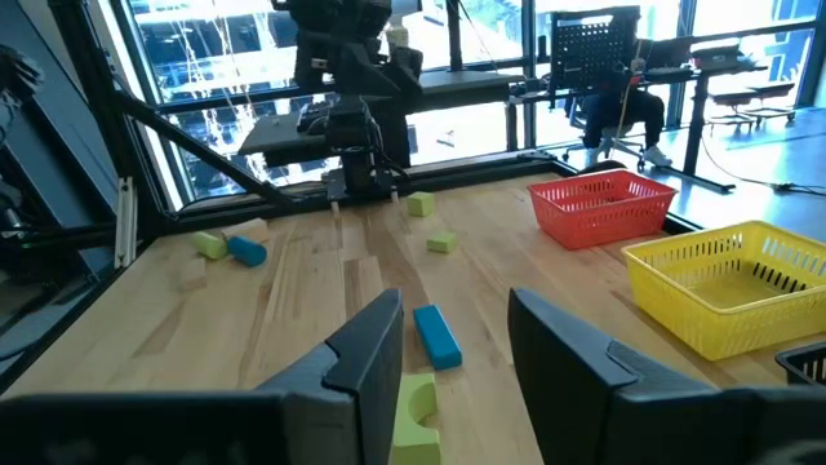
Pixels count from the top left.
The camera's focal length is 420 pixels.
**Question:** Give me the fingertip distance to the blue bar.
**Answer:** About 26.2 cm.

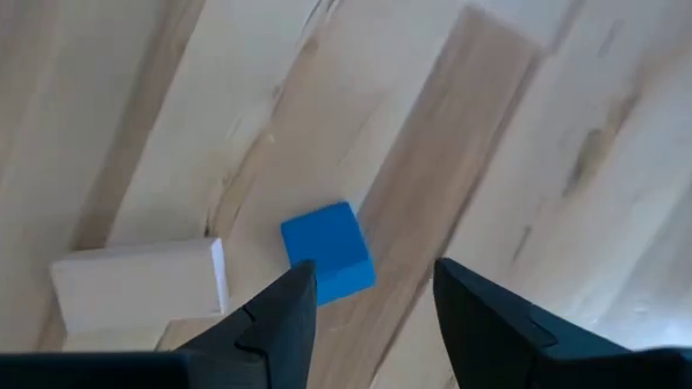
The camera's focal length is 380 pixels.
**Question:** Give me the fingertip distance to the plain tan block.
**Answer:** About 10.9 cm.

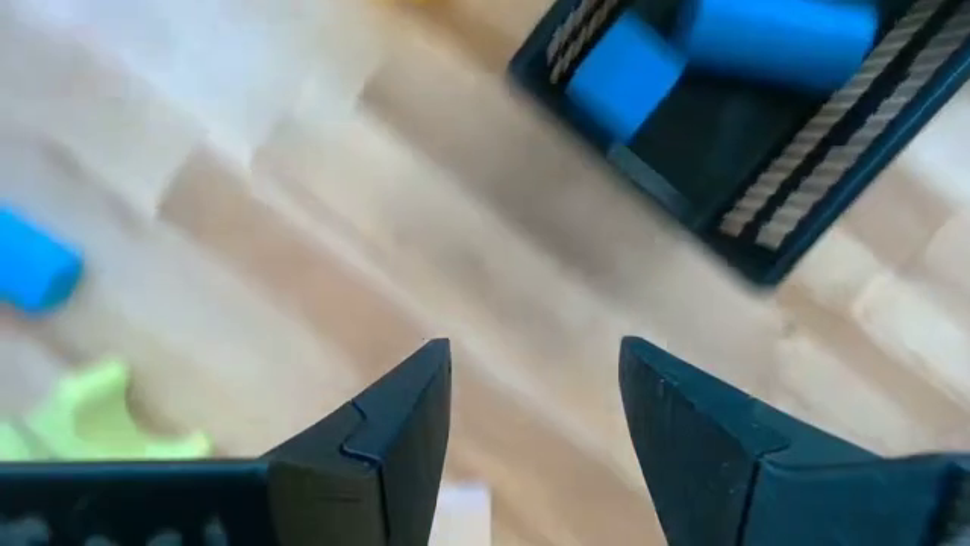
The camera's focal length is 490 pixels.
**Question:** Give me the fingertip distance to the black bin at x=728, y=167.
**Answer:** About 14.8 cm.

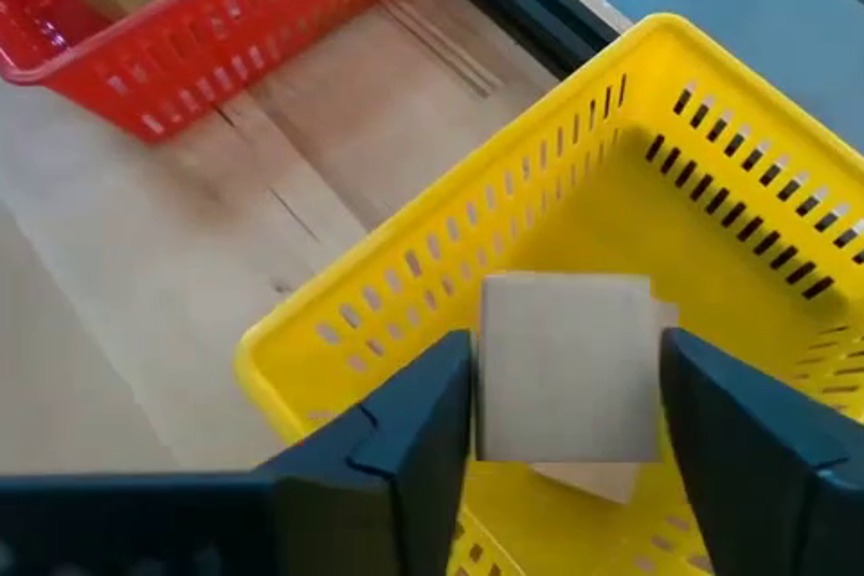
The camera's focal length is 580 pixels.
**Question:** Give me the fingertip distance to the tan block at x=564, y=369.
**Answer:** About 1.3 cm.

